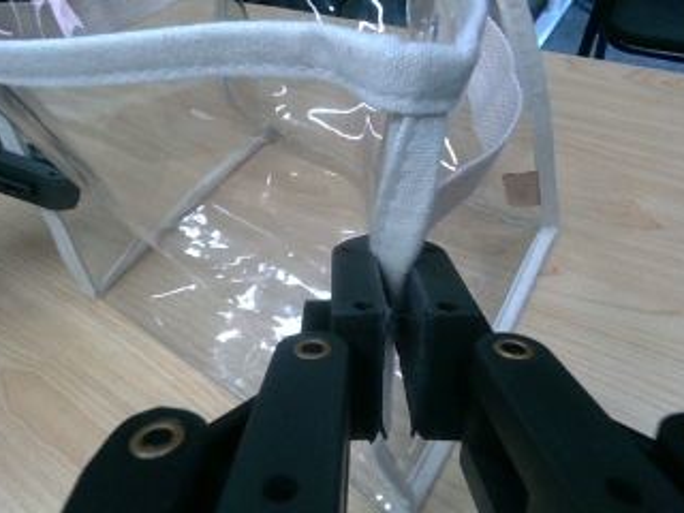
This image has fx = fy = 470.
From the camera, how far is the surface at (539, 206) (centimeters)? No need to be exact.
about 32cm
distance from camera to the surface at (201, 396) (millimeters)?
about 260mm
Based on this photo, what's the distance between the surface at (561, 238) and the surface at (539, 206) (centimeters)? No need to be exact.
about 3cm
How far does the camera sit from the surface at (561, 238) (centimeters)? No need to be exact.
about 30cm
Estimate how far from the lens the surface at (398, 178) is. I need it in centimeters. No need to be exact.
about 9cm
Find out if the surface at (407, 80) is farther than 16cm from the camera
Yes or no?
no
